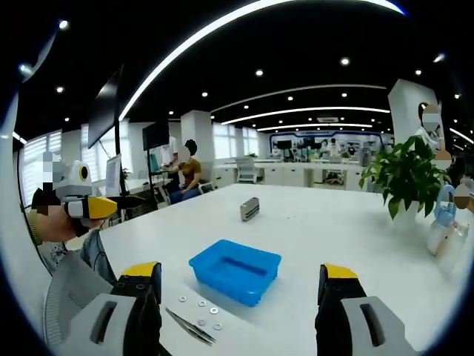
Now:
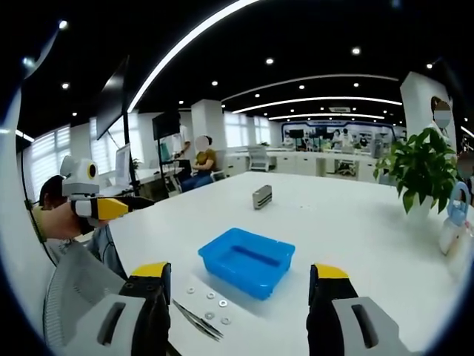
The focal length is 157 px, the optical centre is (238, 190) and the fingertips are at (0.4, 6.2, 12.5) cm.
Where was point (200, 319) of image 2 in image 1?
[193, 325]
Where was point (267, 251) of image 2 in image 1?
[255, 261]
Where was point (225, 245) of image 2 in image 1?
[214, 256]
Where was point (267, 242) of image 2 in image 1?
[255, 253]
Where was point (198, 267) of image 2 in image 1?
[189, 277]
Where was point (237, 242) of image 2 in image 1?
[226, 253]
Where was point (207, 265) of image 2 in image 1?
[197, 274]
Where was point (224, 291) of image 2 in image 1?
[214, 299]
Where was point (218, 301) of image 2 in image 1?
[209, 309]
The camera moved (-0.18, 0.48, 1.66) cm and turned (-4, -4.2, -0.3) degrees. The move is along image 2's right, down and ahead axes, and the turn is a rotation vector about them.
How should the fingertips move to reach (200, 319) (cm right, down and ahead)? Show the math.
In image 1: (193, 325)
Lens distortion: too large to triangulate
Depth by eye ≈ 18.9 cm
Right of the camera ≈ -6.3 cm
Down from the camera ≈ 21.3 cm
From the fingertips = (right, down, depth) − fingertips = (-6.3, 21.3, 18.9) − (0.4, 6.2, 12.5) = (-6.7, 15.1, 6.4) cm
Would closing now pinch that exact spot? no
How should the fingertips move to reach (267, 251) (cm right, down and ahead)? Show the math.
In image 1: (255, 261)
Lens distortion: small
Without the rotation = (255, 261) rotated by (4, 4.2, 0.3) degrees = (266, 249)
Shift in y = 249 − 251 = -2 px, too small to triangulate
Depth by eye ≈ 32.6 cm
Right of the camera ≈ 6.4 cm
Down from the camera ≈ 13.6 cm
From the fingertips = (right, down, depth) − fingertips = (6.4, 13.6, 32.6) − (0.4, 6.2, 12.5) = (6.0, 7.4, 20.1) cm
Would closing now pinch that exact spot? no
